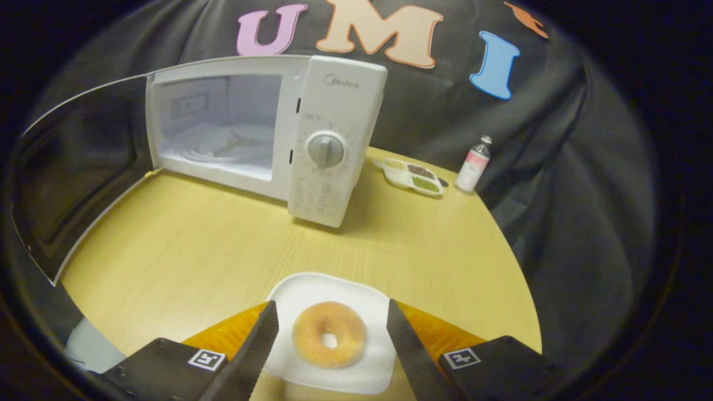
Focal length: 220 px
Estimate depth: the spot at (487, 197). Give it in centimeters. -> Around 72.3 cm
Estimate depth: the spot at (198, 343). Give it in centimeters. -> Around 6.1 cm
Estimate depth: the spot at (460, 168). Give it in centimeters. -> Around 68.5 cm
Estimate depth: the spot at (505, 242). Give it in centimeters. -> Around 40.7 cm
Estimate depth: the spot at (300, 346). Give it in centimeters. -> Around 13.6 cm
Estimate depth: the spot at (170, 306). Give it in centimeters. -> Around 12.9 cm
